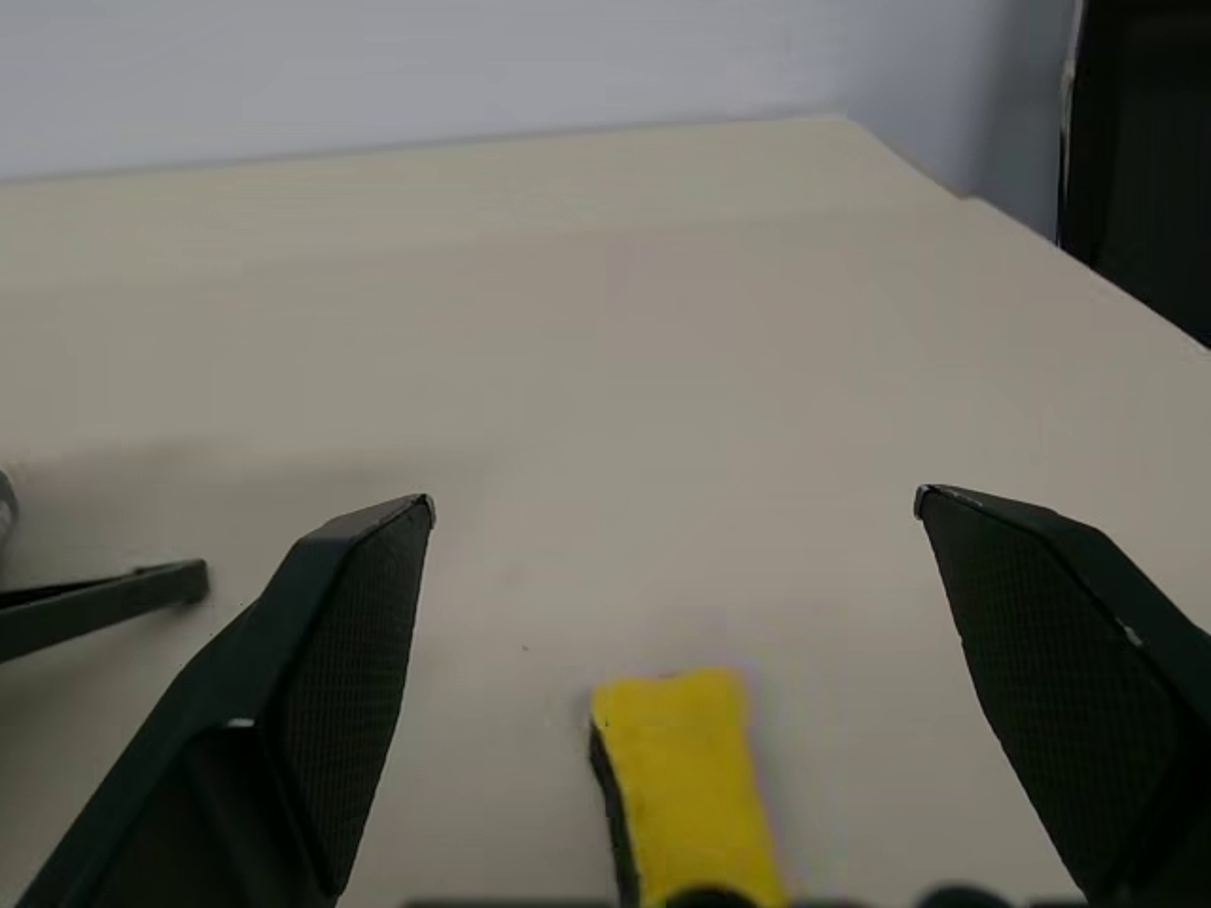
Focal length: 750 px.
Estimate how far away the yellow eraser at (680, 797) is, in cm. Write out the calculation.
Real span ≈ 3.2 cm
Endpoints: (608, 813), (753, 782)
Span in pixels = √((753 - 608)² + (813 - 782)²) = 148 px
Distance = focal length × real span / span in pixels = 750 × 3.2 / 148 = 16.2 cm
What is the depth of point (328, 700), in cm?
6.8
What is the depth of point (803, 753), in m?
0.167
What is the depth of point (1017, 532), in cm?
8.1
